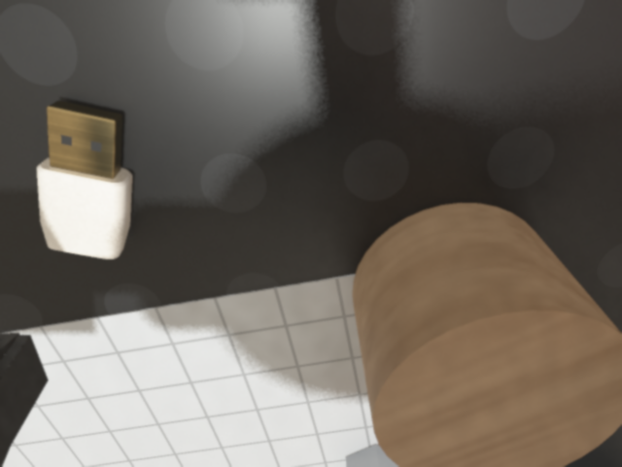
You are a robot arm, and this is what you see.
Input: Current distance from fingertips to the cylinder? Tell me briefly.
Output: Right now, the cylinder is 0.023m from the gripper tips.
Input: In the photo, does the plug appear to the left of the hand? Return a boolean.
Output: True
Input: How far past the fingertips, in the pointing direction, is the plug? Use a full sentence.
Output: Projected onto the approach axis, the distance from the fingertips to the plug comes to 0.022m.
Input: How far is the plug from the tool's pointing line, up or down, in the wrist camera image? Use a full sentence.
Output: In tool coordinates, the vertical delta from the gripper's pointing axis to the plug is 0.025m up.
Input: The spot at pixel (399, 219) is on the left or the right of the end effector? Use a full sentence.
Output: With the gripper as reference, the spot at pixel (399, 219) sits to the right.
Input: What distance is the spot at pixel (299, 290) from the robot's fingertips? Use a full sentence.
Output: The gap from the gripper tips to the spot at pixel (299, 290) is around 0.031m.
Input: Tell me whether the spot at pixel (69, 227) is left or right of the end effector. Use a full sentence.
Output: To reach the spot at pixel (69, 227), the hand has to go left.
